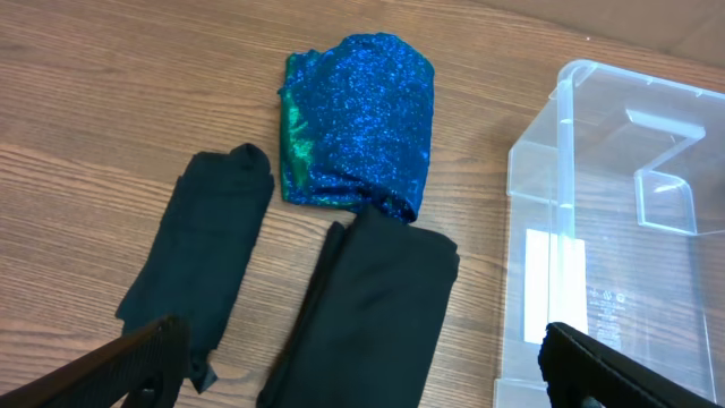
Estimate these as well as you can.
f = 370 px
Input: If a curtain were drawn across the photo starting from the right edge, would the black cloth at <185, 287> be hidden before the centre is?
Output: No.
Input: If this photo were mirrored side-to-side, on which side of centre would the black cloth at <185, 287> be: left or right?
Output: Right.
